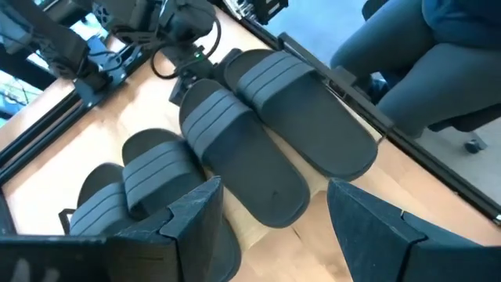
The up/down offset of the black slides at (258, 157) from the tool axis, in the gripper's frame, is 67 mm down.
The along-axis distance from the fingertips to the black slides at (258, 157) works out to 193 mm.
